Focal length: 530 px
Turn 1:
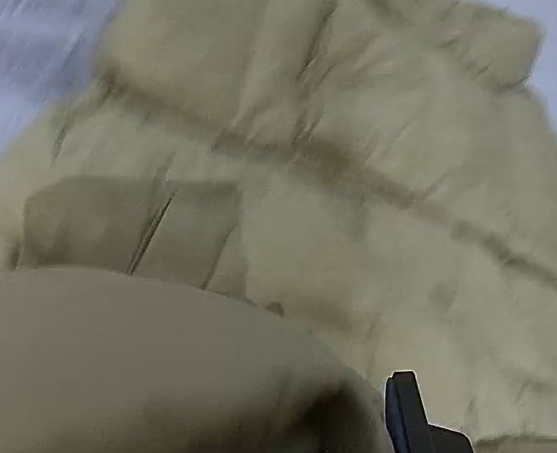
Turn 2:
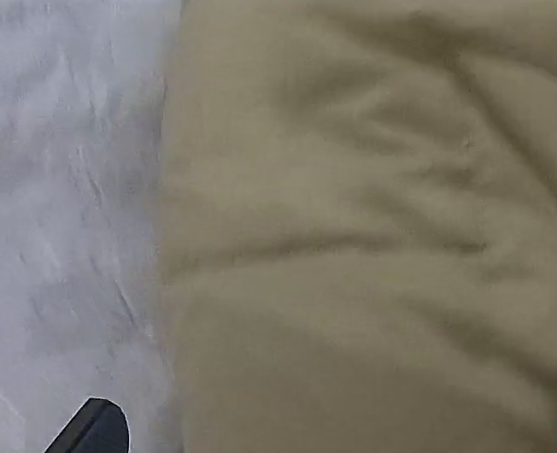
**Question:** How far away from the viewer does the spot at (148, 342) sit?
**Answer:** 7 in

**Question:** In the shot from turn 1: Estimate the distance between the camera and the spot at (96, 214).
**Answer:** 8 in

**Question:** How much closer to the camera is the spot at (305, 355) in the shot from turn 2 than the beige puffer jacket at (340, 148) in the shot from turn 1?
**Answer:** 7 in

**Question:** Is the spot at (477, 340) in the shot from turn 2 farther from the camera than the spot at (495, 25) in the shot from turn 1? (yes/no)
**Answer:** no

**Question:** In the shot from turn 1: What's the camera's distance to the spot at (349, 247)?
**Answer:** 11 in

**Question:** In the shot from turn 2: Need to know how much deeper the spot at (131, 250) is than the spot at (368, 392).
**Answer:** 3 in

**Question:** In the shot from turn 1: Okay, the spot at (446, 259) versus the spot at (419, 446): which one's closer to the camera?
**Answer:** the spot at (419, 446)

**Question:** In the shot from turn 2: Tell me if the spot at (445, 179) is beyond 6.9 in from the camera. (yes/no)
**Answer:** no

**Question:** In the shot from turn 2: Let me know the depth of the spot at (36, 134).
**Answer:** 7 in

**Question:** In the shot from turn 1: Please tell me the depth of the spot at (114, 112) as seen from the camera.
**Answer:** 10 in

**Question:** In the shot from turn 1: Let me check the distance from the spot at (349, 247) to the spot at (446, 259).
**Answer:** 3 in

